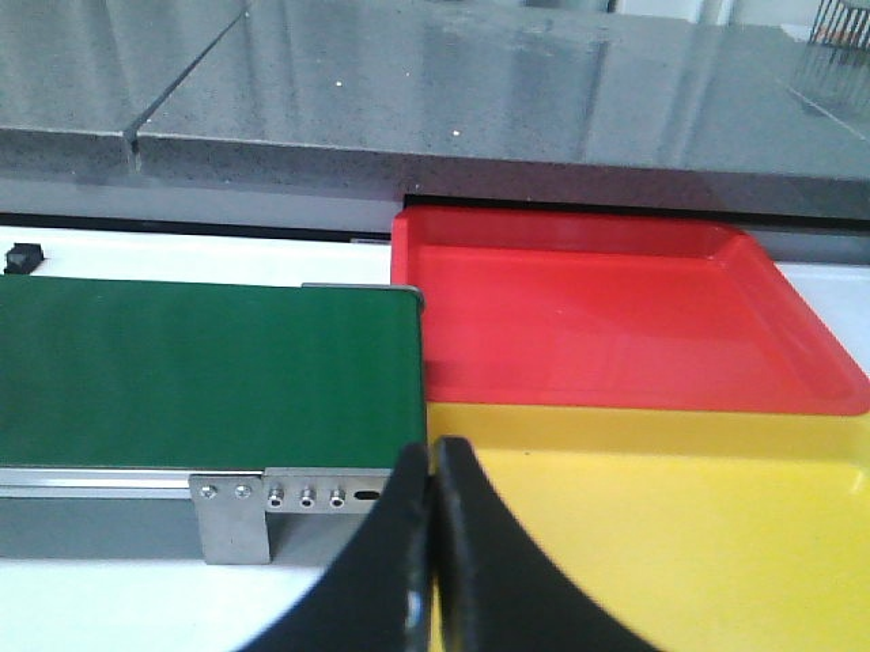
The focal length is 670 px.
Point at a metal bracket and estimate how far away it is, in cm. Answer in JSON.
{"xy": [227, 501], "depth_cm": 31.9}
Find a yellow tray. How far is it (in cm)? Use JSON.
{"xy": [714, 529], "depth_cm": 38.5}
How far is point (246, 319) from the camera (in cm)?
40.0
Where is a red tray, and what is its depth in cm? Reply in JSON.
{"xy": [558, 309], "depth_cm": 55.0}
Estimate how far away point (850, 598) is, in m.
0.356
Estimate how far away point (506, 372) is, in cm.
47.9
